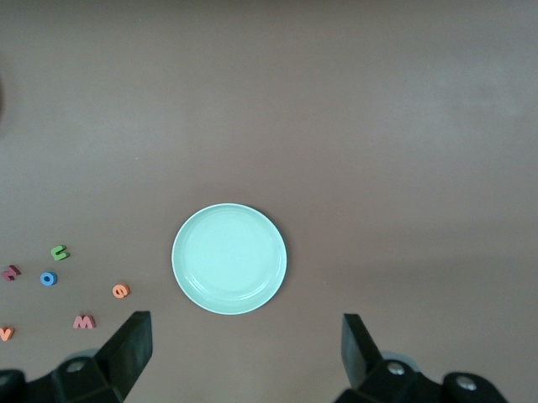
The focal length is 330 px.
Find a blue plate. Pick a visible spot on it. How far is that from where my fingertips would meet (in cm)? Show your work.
Where the fingertips would meet: pixel (249, 321), depth ≈ 16.4 cm
Blue plate: pixel (229, 249), depth ≈ 57.9 cm
Forward = object depth - fingertip depth = 57.9 - 16.4 = 41.5 cm
Right of the fingertips ≈ -6.4 cm
Down from the fingertips ≈ 2.4 cm
Straight-line distance = √(forward² + right² + down²) = √(41.5² + (-6.4)² + 2.4²) = 42.1 cm
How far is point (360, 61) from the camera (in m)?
0.539
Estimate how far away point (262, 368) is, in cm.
60.9
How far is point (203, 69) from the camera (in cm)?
54.6
